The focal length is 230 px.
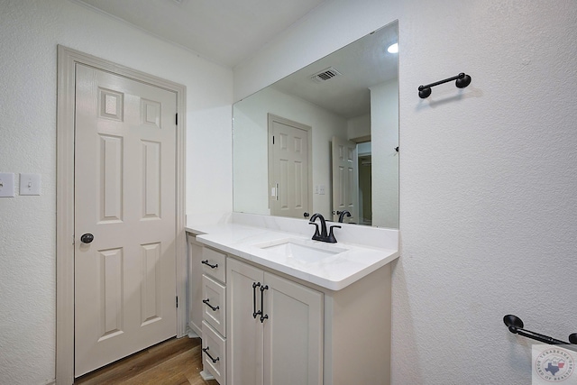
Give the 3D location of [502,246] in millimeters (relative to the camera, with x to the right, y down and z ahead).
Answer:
(836, 211, 887)

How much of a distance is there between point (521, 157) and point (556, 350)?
0.67 m

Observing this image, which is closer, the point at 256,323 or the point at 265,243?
the point at 256,323

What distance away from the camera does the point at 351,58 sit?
1.36m

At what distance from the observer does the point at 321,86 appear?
1581 mm

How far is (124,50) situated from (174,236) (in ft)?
4.66

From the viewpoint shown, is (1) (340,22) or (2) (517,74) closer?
(2) (517,74)

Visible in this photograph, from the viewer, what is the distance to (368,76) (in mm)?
1290

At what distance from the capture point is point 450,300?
39.5 inches

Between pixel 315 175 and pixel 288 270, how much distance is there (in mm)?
863

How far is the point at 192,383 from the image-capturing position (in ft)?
4.58

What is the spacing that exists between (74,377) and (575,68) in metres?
2.87

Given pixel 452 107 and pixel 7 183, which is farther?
pixel 7 183

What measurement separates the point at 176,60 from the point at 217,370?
2.25 metres

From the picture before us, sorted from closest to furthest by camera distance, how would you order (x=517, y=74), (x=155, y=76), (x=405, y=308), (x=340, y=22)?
1. (x=517, y=74)
2. (x=405, y=308)
3. (x=340, y=22)
4. (x=155, y=76)

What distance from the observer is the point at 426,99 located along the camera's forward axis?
1.07 metres

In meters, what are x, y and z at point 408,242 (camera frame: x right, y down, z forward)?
(0.59, 0.24, 1.12)

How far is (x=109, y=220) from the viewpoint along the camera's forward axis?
1.56m

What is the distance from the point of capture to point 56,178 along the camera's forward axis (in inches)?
53.6

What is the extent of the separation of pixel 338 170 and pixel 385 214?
40 cm

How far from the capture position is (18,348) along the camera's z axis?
1254mm

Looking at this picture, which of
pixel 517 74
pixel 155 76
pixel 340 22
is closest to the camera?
pixel 517 74

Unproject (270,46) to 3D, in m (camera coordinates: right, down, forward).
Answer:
(-0.15, -1.20, 1.86)
